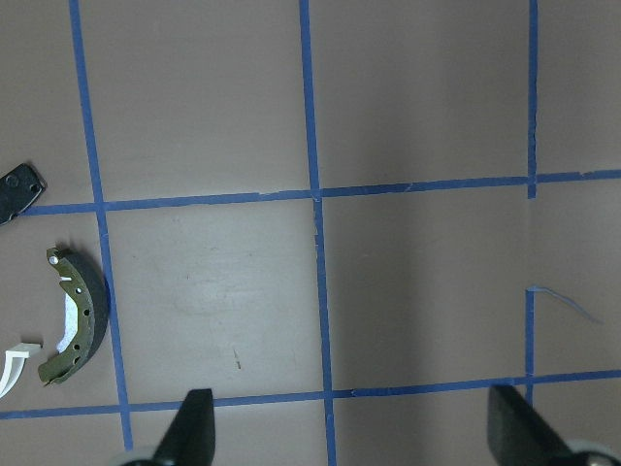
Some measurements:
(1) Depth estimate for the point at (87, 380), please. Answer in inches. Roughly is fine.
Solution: 20 inches
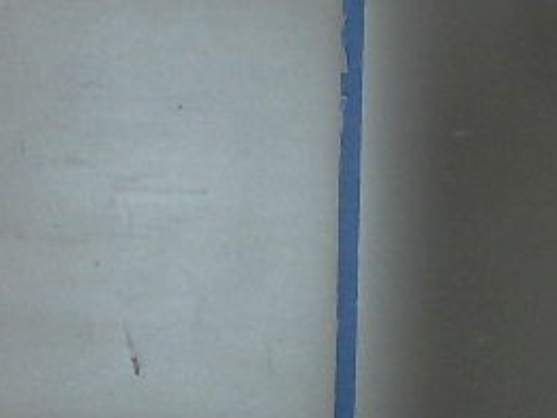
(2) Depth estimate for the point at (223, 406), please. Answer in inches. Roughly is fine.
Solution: 20 inches
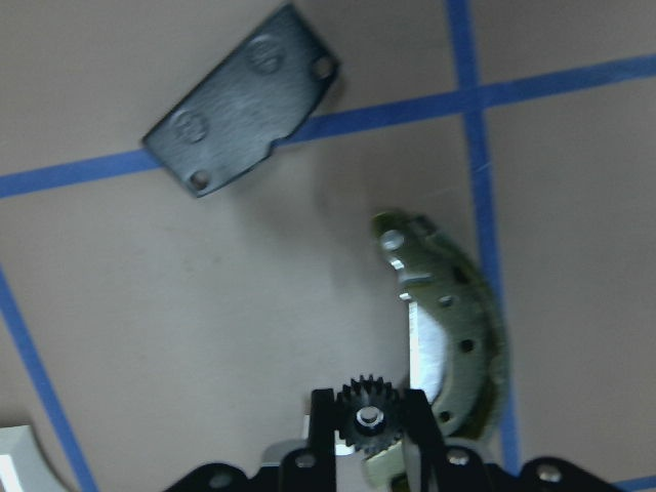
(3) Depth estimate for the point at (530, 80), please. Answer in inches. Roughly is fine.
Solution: 8 inches
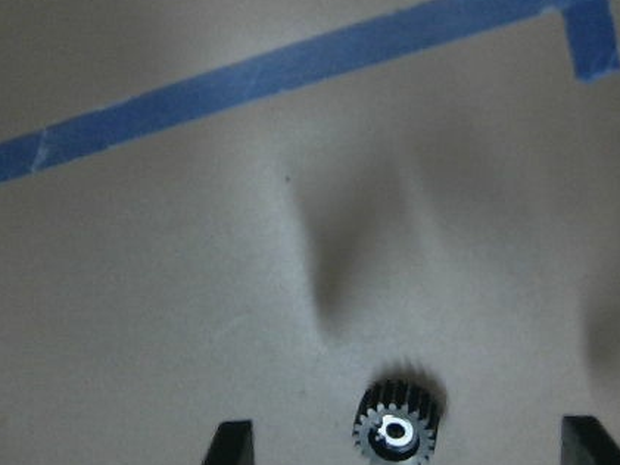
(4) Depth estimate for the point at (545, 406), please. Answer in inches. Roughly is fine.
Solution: 7 inches
